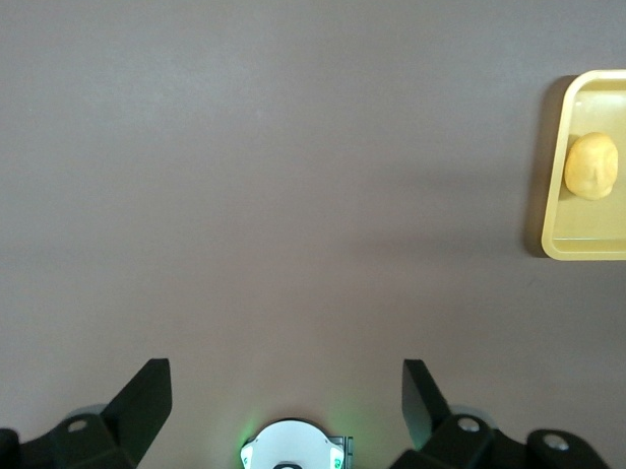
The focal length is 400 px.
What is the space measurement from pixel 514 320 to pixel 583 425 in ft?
0.808

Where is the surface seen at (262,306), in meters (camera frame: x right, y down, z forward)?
(-0.082, 0.117, 0.645)

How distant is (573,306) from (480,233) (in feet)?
0.655

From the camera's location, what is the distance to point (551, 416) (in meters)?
0.677

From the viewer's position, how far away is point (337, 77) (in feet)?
1.792

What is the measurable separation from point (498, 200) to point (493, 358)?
26.9 centimetres

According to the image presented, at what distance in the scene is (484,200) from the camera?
1.922 feet

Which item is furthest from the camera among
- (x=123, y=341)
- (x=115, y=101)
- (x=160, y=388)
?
(x=123, y=341)

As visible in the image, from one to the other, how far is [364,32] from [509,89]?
21.6 centimetres

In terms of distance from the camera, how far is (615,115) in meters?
0.549

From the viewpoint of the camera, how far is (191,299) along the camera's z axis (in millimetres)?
648

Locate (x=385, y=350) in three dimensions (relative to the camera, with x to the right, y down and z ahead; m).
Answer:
(0.122, 0.195, 0.658)

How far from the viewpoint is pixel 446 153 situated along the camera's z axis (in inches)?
22.41

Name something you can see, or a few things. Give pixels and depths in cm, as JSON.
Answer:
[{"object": "potato", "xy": [591, 165], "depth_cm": 53.3}, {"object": "tray", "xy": [553, 232], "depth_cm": 58.2}]

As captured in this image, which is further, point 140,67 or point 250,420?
point 250,420

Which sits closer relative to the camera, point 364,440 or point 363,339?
point 363,339

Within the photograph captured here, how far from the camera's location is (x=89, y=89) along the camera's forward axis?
0.565 m

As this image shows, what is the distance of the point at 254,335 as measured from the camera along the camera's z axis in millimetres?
661
